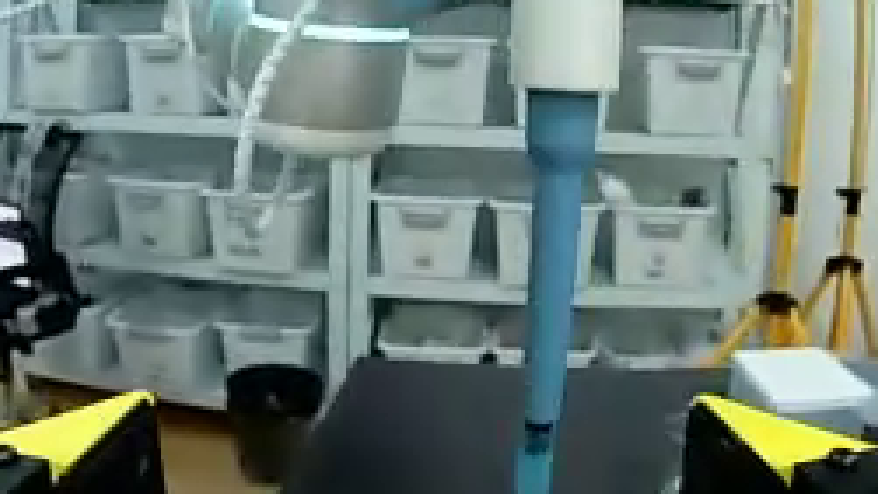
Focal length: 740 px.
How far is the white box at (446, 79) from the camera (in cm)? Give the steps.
Real size ≈ 24.1 cm
Edges: (441, 125), (452, 35)
Size in pixels = √((452 − 441)² + (125 − 35)²) = 91 px
Distance = focal length × real size ÷ size in pixels = 740 × 24.1 ÷ 91 = 196.0 cm
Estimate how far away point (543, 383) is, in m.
0.165
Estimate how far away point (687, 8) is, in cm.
227.2
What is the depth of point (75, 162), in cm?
227.8
